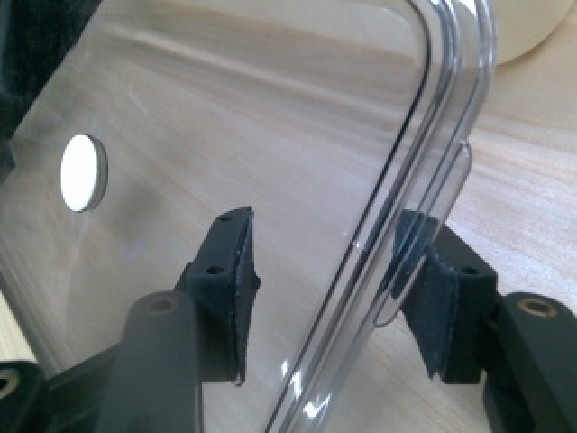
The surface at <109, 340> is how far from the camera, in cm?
18.7

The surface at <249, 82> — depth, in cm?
19.2

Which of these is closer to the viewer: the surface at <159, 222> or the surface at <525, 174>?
surface at <525, 174>

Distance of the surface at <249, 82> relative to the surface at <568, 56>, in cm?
12.9

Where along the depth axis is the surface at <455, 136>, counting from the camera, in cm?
11.3

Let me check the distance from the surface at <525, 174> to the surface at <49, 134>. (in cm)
30.5

